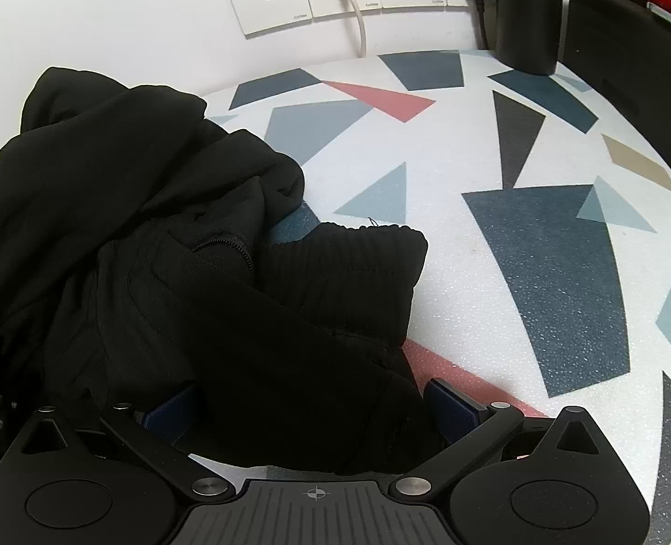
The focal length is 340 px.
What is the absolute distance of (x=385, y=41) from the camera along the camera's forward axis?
1.229 feet

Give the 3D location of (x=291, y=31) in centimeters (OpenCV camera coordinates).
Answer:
(-4.9, -29.9, 35.1)

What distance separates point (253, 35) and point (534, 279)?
0.401 meters

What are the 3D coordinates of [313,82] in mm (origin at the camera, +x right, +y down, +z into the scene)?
(-22, -215, 351)

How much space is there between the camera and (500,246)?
0.633ft

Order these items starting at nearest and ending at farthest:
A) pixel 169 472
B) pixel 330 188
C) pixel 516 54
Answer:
pixel 169 472, pixel 330 188, pixel 516 54

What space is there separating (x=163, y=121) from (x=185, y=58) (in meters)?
0.267

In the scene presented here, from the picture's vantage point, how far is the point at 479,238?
199mm

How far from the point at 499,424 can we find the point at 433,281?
0.377 ft

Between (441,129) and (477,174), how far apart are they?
0.062 meters

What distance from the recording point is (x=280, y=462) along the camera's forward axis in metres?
0.115

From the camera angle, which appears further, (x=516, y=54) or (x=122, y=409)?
(x=516, y=54)

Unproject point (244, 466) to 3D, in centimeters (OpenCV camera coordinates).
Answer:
(-3.5, 7.6, 11.8)

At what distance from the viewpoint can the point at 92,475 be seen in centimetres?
4.6

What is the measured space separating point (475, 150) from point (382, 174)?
0.264 ft

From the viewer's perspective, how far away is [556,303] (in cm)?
16.6

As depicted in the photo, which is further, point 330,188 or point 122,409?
point 330,188

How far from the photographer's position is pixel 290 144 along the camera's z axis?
0.927ft

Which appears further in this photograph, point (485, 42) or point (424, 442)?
point (485, 42)

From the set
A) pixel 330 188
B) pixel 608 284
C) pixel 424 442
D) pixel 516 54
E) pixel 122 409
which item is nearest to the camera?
pixel 122 409

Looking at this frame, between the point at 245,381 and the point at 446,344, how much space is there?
0.098 meters

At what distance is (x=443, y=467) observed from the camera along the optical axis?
0.200 feet

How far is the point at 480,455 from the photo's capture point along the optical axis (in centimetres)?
6.5
